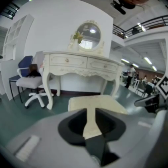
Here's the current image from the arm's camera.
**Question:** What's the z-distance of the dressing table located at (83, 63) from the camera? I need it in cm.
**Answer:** About 49.6 cm.

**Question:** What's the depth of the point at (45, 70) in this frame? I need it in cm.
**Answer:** The depth is 47.4 cm.

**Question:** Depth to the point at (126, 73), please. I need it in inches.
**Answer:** Approximately 176.2 in.

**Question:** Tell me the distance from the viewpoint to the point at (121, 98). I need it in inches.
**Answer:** The camera is 45.4 in from the point at (121, 98).

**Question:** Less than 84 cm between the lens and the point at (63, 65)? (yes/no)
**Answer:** yes

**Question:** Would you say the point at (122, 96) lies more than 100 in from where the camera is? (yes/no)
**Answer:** no

